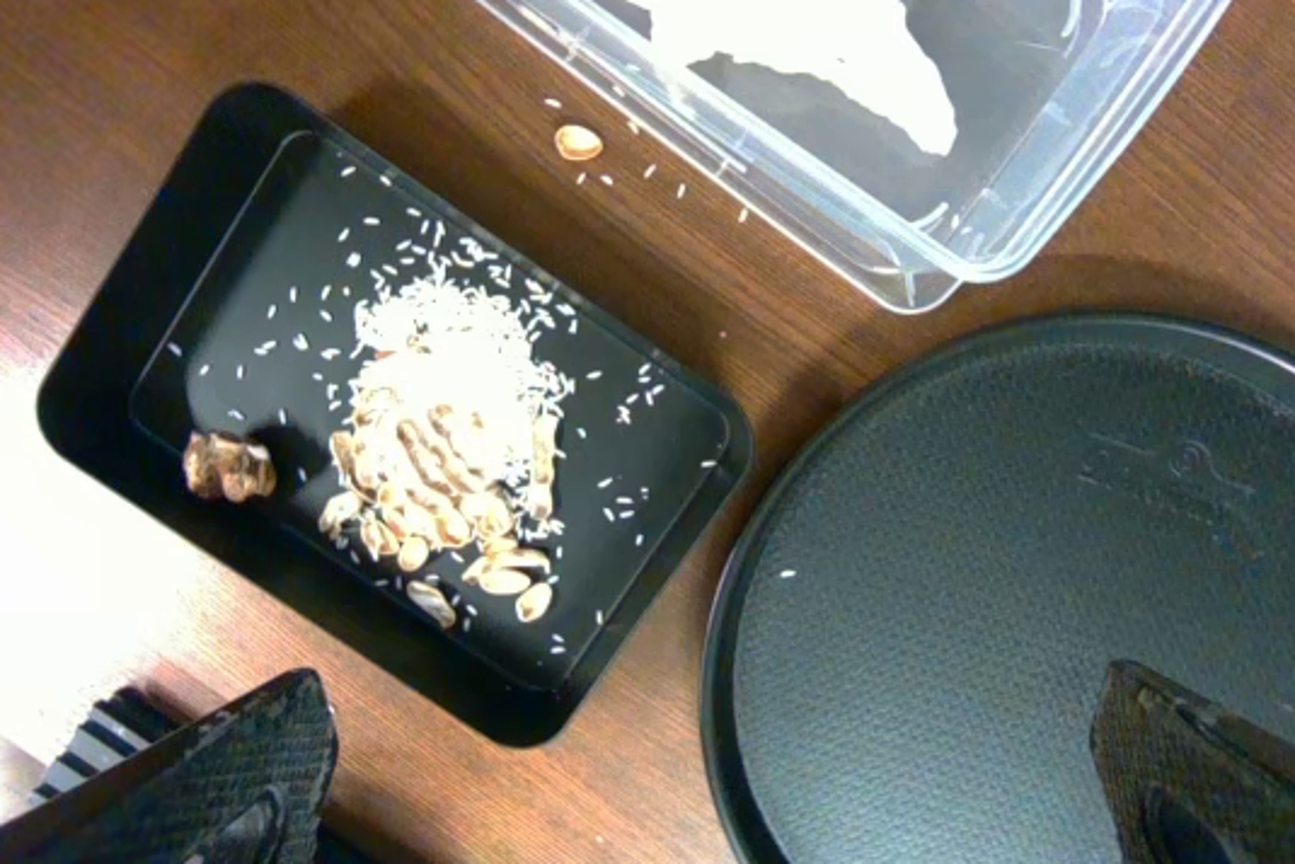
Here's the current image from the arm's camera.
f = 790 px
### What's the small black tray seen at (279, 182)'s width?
7.5 in.

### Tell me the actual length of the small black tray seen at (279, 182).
10.8 in.

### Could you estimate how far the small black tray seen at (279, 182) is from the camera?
14.3 in.

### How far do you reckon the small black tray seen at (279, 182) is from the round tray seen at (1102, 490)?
16.4 in.

